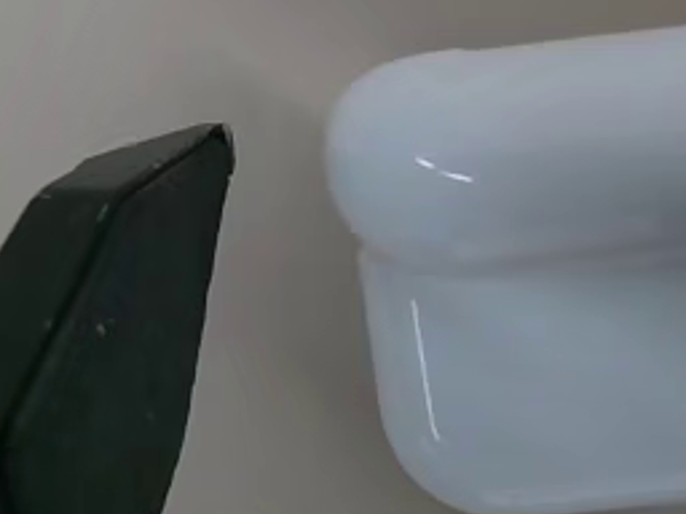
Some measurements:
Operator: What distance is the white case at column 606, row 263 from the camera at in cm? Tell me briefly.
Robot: 10 cm from the camera.
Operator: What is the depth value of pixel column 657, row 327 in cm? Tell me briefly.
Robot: Roughly 10 cm.
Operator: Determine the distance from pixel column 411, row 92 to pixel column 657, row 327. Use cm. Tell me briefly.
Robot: I'd say 3 cm.
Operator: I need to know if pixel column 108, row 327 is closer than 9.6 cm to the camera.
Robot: yes
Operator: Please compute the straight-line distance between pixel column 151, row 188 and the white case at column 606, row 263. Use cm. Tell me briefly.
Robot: My estimate is 4 cm.
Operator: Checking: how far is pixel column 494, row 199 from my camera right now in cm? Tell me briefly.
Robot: About 9 cm.
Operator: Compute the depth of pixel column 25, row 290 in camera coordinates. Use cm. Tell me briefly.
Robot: 7 cm.
